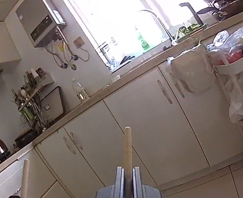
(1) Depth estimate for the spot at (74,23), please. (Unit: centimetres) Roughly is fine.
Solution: It's 160 cm away.
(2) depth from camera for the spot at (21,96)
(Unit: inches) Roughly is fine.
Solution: 70 in.
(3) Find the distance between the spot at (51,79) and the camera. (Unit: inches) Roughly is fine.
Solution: Maybe 70 in.
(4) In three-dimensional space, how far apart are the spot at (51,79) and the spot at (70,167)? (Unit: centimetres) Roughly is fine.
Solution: I get 92 cm.
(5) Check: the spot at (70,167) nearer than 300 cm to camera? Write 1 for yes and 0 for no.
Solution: 1
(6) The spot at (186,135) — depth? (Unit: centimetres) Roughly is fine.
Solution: About 98 cm.
